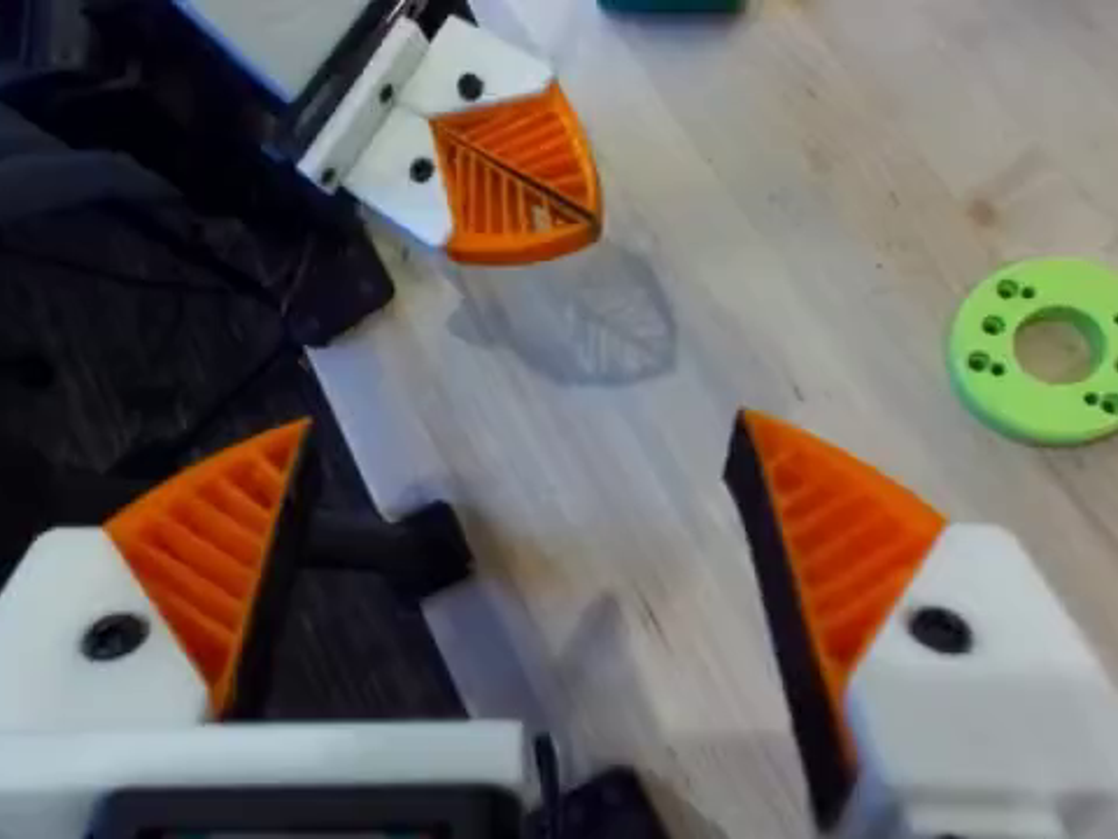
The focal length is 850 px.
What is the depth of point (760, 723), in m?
0.418
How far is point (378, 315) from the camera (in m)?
0.532
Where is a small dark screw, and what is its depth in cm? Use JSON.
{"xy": [117, 632], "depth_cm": 16.5}
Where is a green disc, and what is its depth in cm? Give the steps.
Pixel: (1079, 292)
Edge pixels: (1058, 259), (1058, 443)
Apparent size = 443 - 259 = 184 px
True size ≈ 8.9 cm
Depth = focal length * true size / apparent size = 850 * 8.9 / 184 = 41.1 cm
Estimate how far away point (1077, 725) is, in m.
0.105
